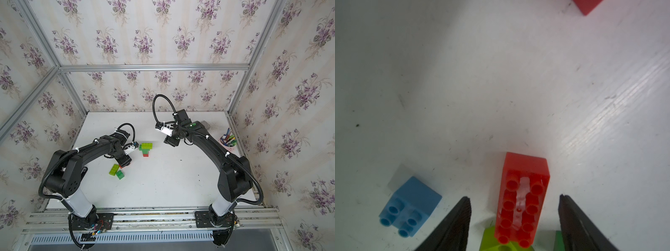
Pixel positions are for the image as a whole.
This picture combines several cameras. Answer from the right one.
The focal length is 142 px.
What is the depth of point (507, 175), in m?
0.092
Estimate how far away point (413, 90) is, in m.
0.100
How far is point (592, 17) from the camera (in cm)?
8.0
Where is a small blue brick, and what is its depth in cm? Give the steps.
Position in the image: (410, 206)
Endpoints: (391, 195), (426, 220)
Span in pixels = sqrt((426 - 391)^2 + (220 - 195)^2) = 43 px
Actual span: about 3.1 cm
Distance from the camera = focal length * actual span / span in pixels = 142 * 3.1 / 43 = 10.2 cm
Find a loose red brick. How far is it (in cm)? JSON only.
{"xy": [524, 202], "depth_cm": 9.9}
